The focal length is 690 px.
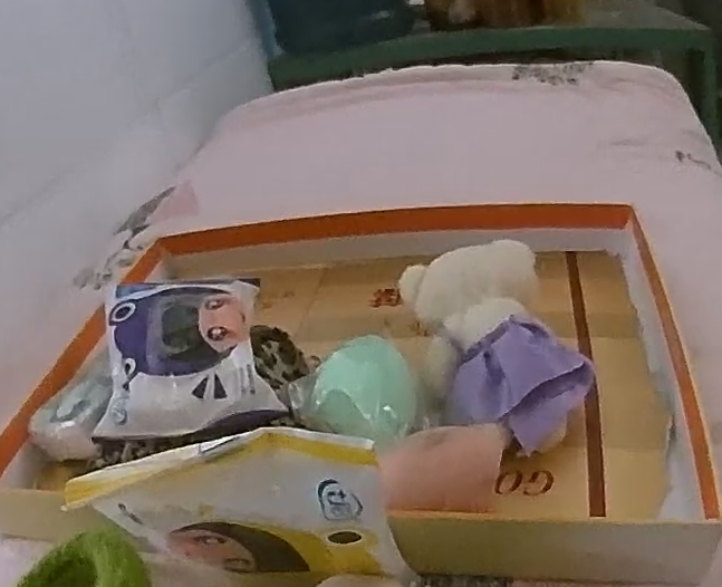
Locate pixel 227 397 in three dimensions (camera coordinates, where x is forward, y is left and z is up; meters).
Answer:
(0.262, 0.052, -0.040)

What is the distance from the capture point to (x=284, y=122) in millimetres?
771

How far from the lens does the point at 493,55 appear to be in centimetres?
117.8

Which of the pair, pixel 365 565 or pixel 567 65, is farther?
pixel 567 65

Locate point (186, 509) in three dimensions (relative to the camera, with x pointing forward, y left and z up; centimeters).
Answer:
(16.1, 4.3, -5.3)

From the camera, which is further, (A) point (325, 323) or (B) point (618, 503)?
(A) point (325, 323)

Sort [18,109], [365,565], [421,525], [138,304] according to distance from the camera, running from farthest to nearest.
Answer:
[18,109]
[138,304]
[421,525]
[365,565]

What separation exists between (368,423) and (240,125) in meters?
0.63

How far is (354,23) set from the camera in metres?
1.23

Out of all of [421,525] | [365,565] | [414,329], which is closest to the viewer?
[365,565]

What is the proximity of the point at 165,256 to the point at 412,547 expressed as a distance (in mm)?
292

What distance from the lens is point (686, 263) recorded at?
1.263 feet

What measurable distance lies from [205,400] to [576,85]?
0.61 meters

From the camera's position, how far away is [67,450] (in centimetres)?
28.4

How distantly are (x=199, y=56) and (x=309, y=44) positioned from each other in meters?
0.39

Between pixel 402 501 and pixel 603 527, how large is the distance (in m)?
0.07

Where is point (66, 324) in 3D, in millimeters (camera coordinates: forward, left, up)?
(442, 200, -16)

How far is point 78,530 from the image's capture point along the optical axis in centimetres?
25.2

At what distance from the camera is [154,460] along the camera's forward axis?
155mm

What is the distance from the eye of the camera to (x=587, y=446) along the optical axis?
0.26 m

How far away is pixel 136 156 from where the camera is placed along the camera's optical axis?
2.296 ft

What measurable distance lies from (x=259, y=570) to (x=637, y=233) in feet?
0.89

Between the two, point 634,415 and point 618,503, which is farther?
point 634,415
